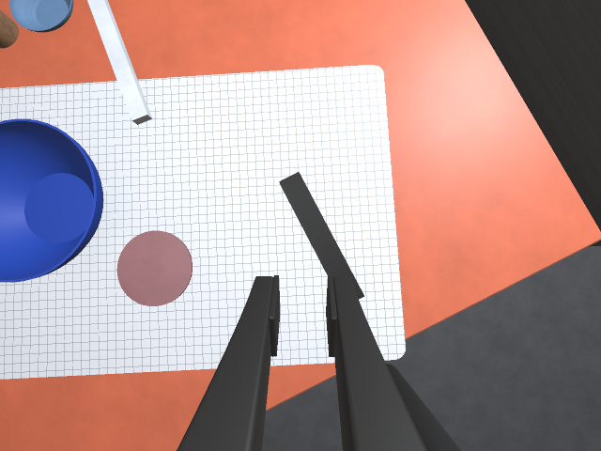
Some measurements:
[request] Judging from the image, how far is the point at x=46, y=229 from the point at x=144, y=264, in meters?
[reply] 0.134
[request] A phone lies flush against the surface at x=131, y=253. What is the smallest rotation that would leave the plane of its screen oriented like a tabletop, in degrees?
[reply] 0
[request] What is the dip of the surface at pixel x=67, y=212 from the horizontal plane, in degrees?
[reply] 0
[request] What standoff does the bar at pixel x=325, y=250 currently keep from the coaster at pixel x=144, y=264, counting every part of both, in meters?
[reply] 0.143
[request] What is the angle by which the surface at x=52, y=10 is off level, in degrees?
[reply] 0
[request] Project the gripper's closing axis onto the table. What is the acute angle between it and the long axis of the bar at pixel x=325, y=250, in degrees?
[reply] 62
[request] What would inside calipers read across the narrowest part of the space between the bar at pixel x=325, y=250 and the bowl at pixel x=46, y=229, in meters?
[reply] 0.202
